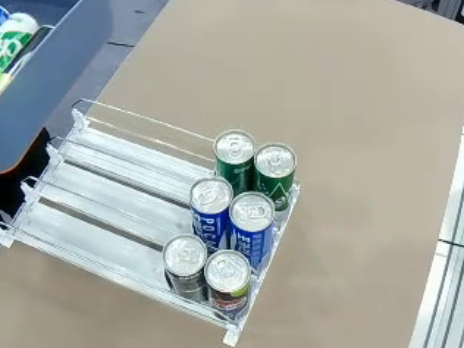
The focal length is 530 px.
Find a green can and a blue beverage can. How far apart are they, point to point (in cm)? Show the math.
Green can: at (276, 162), depth ≈ 63.1 cm
Blue beverage can: at (250, 212), depth ≈ 59.9 cm
Gap across the image ≈ 6.9 cm
Depth gap = 63.1 - 59.9 = 3.2 cm
Straight-line distance = √(gap across the image² + depth gap²) = √(6.9² + 3.2²) = 7.6 cm
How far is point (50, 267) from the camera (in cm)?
72.4
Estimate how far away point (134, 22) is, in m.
2.252
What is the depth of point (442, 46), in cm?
91.8
